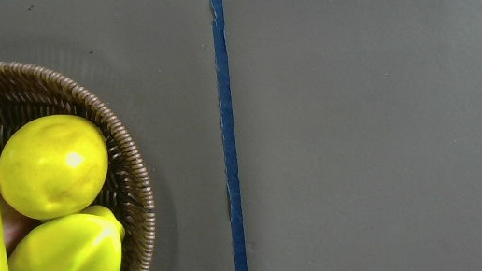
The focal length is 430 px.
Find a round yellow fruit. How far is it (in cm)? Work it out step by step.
Location: (52, 166)
Endpoints: (40, 117), (64, 214)
Size in the image = √((64 - 40)² + (214 - 117)²) = 100 px
Physical size ≈ 7.1 cm
Depth = focal length × physical size / size in the image = 430 × 7.1 / 100 = 30.5 cm
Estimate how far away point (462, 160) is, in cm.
32.3
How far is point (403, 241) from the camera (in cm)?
33.2
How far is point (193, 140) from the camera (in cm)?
34.9
